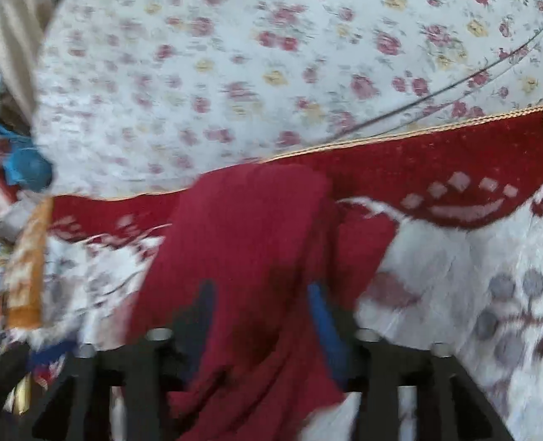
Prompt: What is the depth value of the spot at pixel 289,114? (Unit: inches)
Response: 11.8 inches

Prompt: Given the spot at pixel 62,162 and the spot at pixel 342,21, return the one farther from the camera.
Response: the spot at pixel 62,162

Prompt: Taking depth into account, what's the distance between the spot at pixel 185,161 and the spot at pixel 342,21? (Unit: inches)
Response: 12.5 inches

